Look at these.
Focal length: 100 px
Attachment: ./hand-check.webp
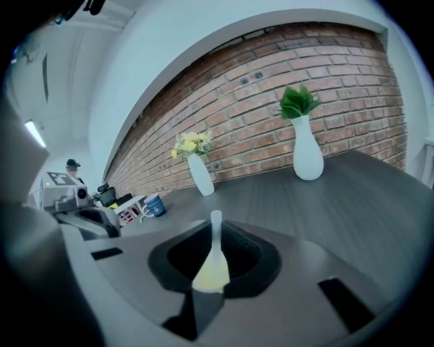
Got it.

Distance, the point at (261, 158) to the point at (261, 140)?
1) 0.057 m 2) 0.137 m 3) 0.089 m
3) 0.089 m
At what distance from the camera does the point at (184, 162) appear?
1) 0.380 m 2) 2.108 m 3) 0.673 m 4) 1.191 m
3) 0.673 m
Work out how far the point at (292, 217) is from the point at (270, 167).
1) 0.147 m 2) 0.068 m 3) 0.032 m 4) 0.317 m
4) 0.317 m
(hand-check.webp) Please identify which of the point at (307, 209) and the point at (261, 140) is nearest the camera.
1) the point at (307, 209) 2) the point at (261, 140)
1) the point at (307, 209)
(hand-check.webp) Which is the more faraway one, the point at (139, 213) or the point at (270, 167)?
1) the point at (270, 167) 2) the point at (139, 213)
2) the point at (139, 213)
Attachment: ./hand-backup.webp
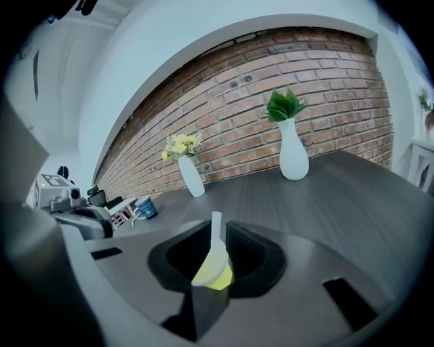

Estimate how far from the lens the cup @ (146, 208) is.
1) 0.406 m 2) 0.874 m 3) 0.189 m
1) 0.406 m
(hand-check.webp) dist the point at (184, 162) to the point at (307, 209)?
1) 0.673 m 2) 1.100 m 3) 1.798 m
1) 0.673 m
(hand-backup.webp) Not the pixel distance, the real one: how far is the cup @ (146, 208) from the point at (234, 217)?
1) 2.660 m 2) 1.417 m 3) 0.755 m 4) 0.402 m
4) 0.402 m
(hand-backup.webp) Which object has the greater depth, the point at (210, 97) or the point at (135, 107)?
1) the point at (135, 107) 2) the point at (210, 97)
1) the point at (135, 107)
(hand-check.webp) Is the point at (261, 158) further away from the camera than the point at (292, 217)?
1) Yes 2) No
1) Yes
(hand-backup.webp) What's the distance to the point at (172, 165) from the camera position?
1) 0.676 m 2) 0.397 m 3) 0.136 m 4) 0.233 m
1) 0.676 m
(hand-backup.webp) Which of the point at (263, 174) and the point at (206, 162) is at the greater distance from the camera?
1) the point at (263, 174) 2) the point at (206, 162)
2) the point at (206, 162)
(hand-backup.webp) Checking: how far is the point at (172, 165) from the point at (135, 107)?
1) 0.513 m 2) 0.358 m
1) 0.513 m
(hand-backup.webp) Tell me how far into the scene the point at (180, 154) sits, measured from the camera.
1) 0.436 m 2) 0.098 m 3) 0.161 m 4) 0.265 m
1) 0.436 m
